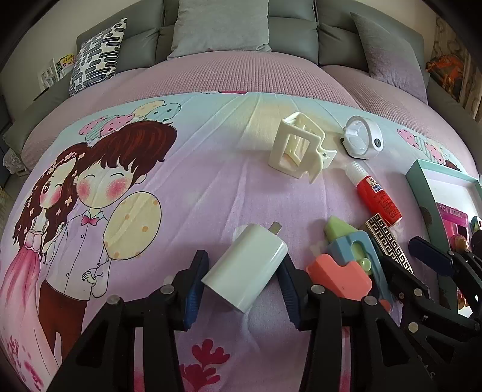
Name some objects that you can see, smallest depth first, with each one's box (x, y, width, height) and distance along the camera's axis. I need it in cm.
white plastic holder: [268, 112, 69, 72]; 12.5 cm
red glue bottle: [346, 162, 56, 64]; 13.1 cm
white plastic holder: [342, 116, 42, 44]; 18.5 cm

